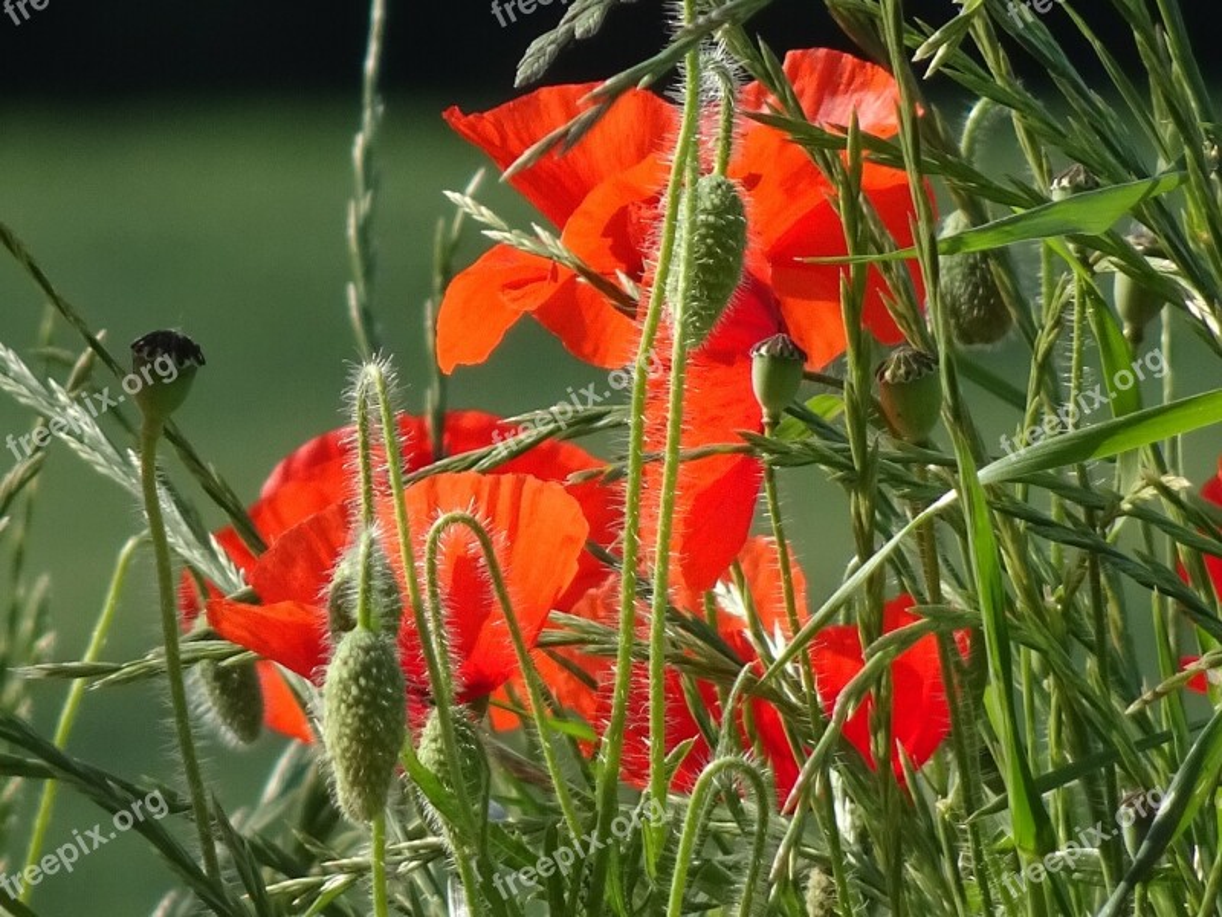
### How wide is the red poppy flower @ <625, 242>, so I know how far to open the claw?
Approx. 71 millimetres.

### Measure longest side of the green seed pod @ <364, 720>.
Approx. 21 millimetres.

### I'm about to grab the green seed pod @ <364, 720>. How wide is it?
Approx. 9 millimetres.

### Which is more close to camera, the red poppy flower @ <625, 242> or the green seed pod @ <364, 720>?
The green seed pod.

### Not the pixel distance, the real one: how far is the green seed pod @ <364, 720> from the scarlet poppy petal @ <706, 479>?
Approx. 80 millimetres.

